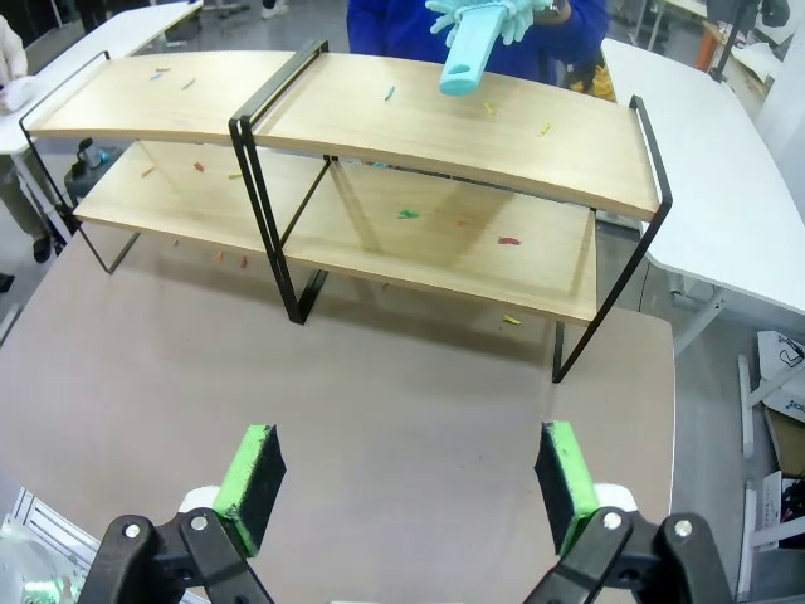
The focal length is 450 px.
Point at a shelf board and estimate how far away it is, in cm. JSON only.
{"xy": [445, 251], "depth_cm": 56.1}
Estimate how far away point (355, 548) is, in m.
0.513
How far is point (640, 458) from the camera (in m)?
0.571
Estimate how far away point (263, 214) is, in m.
0.498
